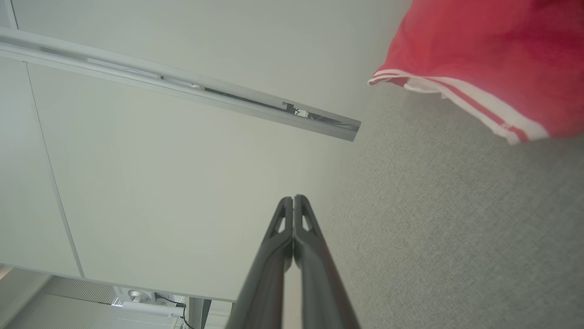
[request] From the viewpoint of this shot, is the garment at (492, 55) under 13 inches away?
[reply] Yes
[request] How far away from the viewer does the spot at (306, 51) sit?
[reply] The estimated depth of the spot at (306, 51) from the camera is 24.4 inches.
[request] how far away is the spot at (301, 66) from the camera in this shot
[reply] The distance from the camera to the spot at (301, 66) is 25.2 inches.
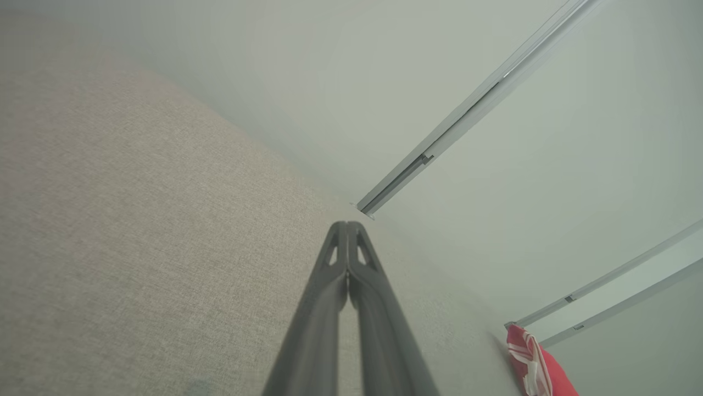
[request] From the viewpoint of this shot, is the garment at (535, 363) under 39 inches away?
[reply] Yes
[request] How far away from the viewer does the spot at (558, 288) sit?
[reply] The estimated depth of the spot at (558, 288) from the camera is 46.5 inches.
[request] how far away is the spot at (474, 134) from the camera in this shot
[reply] The distance from the camera to the spot at (474, 134) is 29.6 inches.
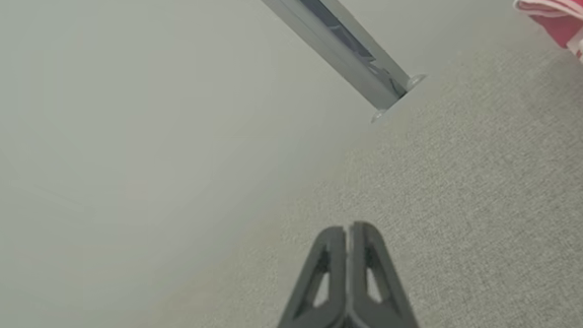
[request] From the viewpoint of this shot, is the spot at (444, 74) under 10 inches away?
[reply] No
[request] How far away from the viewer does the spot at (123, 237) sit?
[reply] The estimated depth of the spot at (123, 237) from the camera is 36.1 inches.
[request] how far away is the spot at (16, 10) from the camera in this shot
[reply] The distance from the camera to the spot at (16, 10) is 29.1 inches.
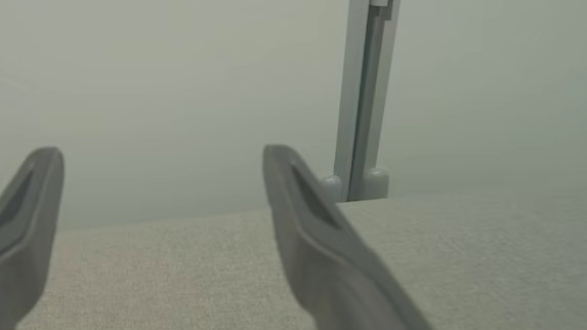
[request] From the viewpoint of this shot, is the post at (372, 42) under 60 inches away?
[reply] Yes
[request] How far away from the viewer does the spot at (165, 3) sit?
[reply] The estimated depth of the spot at (165, 3) from the camera is 23.6 inches.
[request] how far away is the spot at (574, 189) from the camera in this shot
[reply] The distance from the camera to the spot at (574, 189) is 21.8 inches.
